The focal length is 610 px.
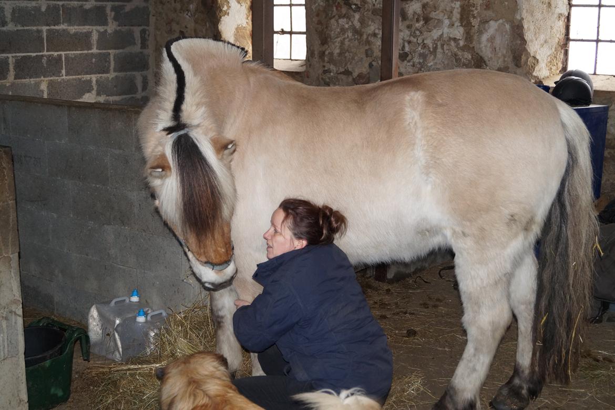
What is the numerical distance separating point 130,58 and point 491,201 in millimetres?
5869

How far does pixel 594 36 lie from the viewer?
5730 mm

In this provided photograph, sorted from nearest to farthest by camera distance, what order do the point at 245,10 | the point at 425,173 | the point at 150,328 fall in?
the point at 425,173
the point at 150,328
the point at 245,10

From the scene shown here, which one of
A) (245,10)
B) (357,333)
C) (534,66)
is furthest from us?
(245,10)

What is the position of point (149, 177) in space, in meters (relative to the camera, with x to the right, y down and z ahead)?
(-0.65, -0.11, 2.49)

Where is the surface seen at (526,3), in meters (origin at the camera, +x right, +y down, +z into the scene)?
(1.96, -1.80, 5.47)

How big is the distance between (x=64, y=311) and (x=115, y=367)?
1257 mm

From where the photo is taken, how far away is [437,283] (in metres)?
5.02

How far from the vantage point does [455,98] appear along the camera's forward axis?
279 cm

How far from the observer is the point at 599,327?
166 inches

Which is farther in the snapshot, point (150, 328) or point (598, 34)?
point (598, 34)

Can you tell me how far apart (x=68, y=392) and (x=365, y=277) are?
253 cm

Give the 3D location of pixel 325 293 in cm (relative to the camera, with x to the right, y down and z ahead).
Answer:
(6, 32, 220)

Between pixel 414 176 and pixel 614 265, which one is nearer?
pixel 414 176

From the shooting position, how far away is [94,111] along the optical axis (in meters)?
3.96

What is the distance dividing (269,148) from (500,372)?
6.44 ft

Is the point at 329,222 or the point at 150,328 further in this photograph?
the point at 150,328

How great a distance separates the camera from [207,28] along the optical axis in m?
7.30

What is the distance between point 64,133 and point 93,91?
10.2ft

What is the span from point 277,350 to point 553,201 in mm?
1507

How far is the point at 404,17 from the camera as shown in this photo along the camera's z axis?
20.1ft

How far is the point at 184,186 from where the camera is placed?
7.68 feet

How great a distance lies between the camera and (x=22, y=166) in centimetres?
454
